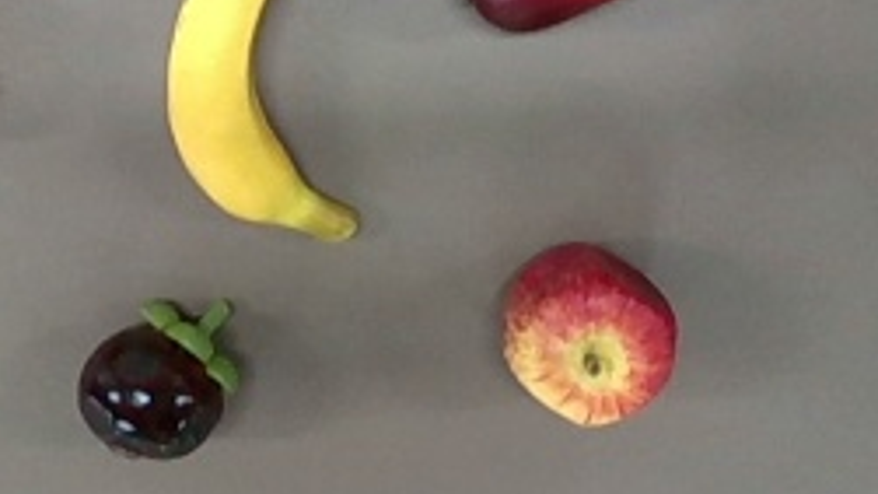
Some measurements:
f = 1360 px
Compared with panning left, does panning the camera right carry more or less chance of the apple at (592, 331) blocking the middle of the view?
more
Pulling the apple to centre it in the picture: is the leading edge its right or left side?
left
